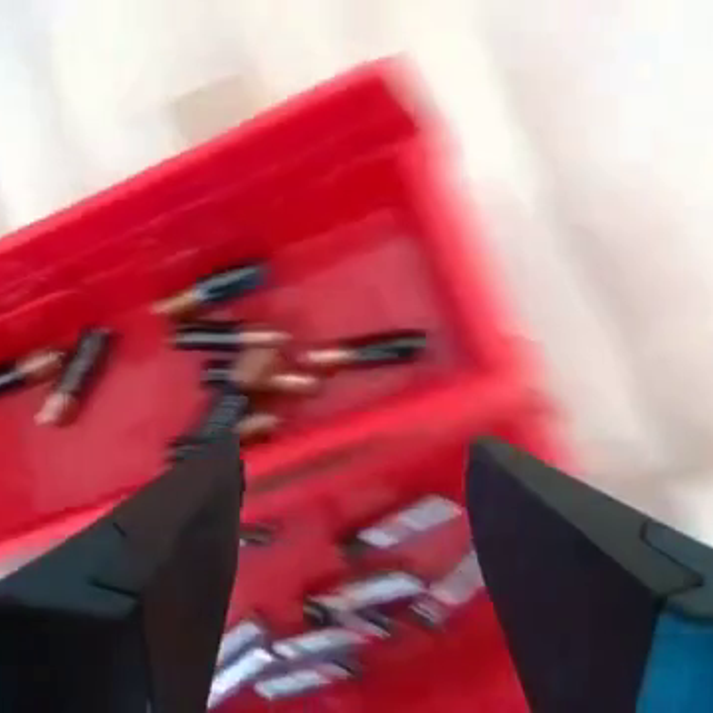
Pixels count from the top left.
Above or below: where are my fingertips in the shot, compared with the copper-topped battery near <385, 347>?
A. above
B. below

B.

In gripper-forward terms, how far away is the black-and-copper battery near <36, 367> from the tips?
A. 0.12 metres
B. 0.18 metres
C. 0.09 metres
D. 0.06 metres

B.

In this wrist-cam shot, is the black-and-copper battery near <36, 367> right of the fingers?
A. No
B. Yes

A.

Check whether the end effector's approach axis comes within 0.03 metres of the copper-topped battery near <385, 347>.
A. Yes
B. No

B.

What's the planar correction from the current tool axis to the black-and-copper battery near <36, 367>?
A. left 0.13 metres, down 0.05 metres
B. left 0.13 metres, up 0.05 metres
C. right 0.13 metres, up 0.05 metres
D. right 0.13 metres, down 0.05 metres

A.

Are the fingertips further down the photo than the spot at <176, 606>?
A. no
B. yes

A.

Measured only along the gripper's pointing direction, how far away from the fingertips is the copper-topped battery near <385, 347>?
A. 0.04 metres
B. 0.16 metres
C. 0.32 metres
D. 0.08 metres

B.

